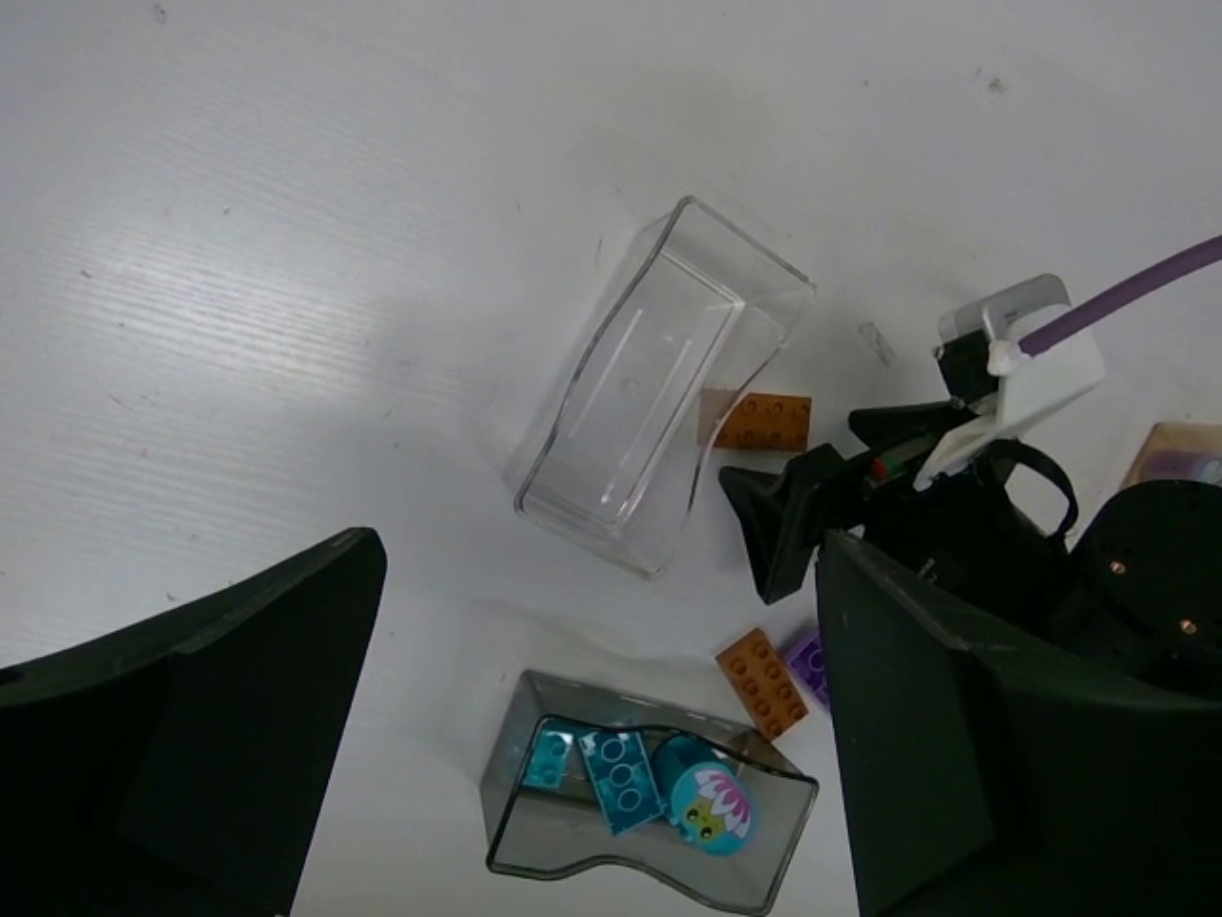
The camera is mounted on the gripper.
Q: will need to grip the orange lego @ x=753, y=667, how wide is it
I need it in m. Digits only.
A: 0.031
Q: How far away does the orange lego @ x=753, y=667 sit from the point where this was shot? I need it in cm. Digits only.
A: 43.3
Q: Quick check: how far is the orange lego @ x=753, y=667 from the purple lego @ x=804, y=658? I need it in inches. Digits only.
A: 1.2
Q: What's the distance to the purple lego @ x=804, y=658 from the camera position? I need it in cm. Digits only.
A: 43.1
